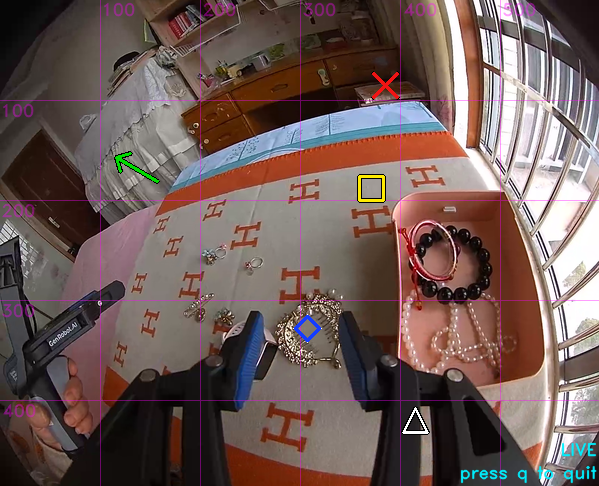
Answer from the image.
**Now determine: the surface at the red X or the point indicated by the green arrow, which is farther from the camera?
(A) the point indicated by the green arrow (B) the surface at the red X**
(A)

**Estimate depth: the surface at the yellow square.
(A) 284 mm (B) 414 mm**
(A)

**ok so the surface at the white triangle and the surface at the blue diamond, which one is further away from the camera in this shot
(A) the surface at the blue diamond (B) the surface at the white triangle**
(A)

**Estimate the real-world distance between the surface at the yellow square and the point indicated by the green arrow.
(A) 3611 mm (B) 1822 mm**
(B)

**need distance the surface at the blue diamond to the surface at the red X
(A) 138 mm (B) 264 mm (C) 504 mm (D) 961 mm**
(D)

